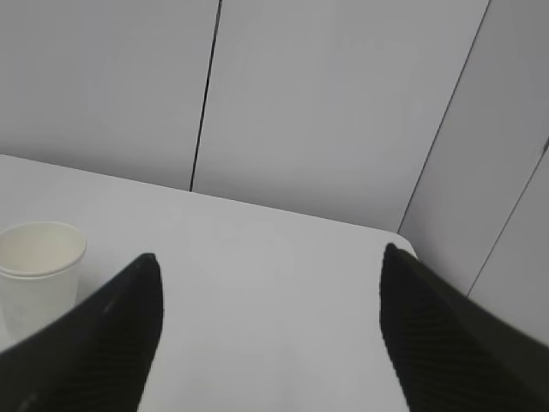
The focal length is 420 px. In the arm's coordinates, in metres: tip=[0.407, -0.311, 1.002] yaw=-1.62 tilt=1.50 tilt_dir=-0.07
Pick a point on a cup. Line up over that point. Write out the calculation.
Cup: pixel (37, 275)
Going straight down, the gripper lands: below the picture
Gap right in the picture ≈ -0.141 m
Gap up in the picture ≈ 0.165 m
Picture right, in the arm's axes = (cos(yaw), sin(yaw)) = (cos(-1.62), sin(-1.62)) = (-0.049, -0.999)
Picture up, in the arm's axes = (-sin(yaw), cos(yaw)) = (0.999, -0.049)
Move = gap right · picture right + gap up · picture up = -0.141 · (-0.049, -0.999) + 0.165 · (0.999, -0.049) = (0.172, 0.133) m
Goal = tip + move = (0.407, -0.311) + (0.172, 0.133) = (0.579, -0.178) m
Length of the move = √(0.172² + 0.133²) = 0.217 m
Lined up already (within 0.02 m)? 0.217 ≥ 0.02, so no
